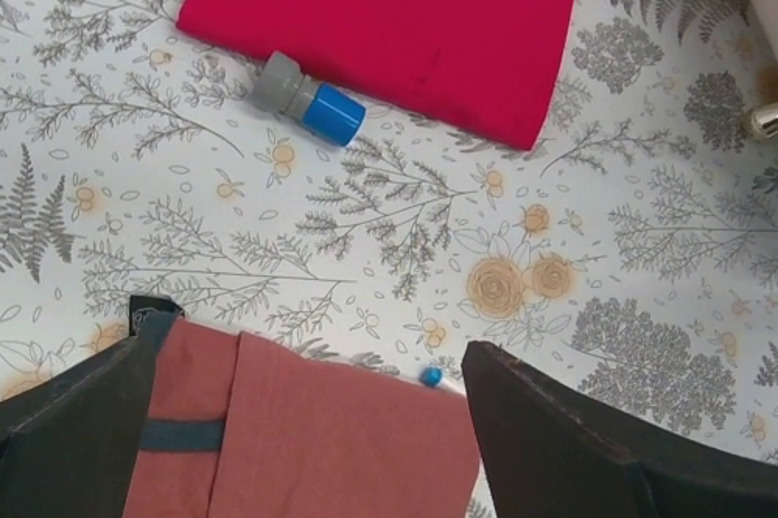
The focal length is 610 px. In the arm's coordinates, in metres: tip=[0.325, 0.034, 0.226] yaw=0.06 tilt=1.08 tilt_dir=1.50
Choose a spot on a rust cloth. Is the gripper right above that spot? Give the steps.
Rust cloth: pixel (294, 500)
Where the gripper would land: (233, 374)
Offset right in the picture ≈ 0.034 m
Offset up in the picture ≈ -0.066 m
Picture right, in the arm's axes = (cos(yaw), sin(yaw)) = (cos(0.06), sin(0.06)) = (0.998, 0.060)
Picture up, in the arm's axes = (-sin(yaw), cos(yaw)) = (-0.060, 0.998)
Move = offset right · picture right + offset up · picture up = 0.034 · (0.998, 0.060) + (-0.066) · (-0.060, 0.998) = (0.038, -0.064) m
Target = tip + move = (0.325, 0.034) + (0.038, -0.064) = (0.363, -0.030) m
Distance to move = √(0.038² + (-0.064)²) = 0.074 m
Lined up (within 0.02 m)? 0.074 ≥ 0.02, so no
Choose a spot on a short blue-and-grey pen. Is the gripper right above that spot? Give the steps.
Short blue-and-grey pen: pixel (310, 100)
Where the gripper would land: (233, 374)
Offset right in the picture ≈ 0.038 m
Offset up in the picture ≈ 0.156 m
Picture right, in the arm's axes = (cos(yaw), sin(yaw)) = (cos(0.06), sin(0.06)) = (0.998, 0.060)
Picture up, in the arm's axes = (-sin(yaw), cos(yaw)) = (-0.060, 0.998)
Move = offset right · picture right + offset up · picture up = 0.038 · (0.998, 0.060) + 0.156 · (-0.060, 0.998) = (0.029, 0.158) m
Target = tip + move = (0.325, 0.034) + (0.029, 0.158) = (0.354, 0.192) m
Distance to move = √(0.029² + 0.158²) = 0.161 m
Lined up (within 0.02 m)? 0.161 ≥ 0.02, so no
